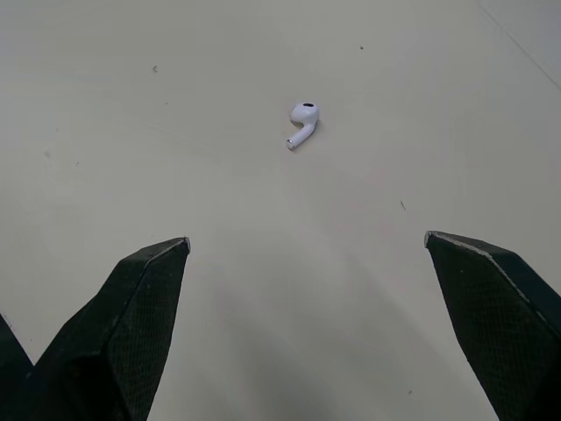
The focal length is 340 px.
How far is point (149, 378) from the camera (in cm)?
7.1
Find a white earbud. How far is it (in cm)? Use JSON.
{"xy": [304, 114], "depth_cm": 20.1}
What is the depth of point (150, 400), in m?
0.07
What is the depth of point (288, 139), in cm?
20.1
